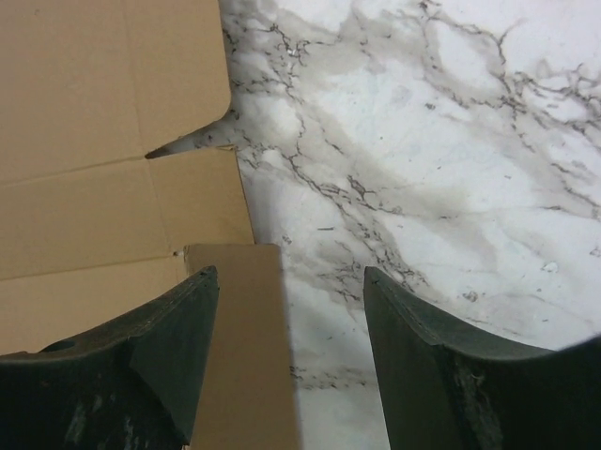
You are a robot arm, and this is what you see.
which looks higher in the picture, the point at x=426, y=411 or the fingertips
The fingertips are higher in the picture.
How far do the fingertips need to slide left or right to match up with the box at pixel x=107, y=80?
For the box: 11.4cm to the left.
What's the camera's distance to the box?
Around 22.4cm.
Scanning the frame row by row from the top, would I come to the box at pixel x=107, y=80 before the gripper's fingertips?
Yes.
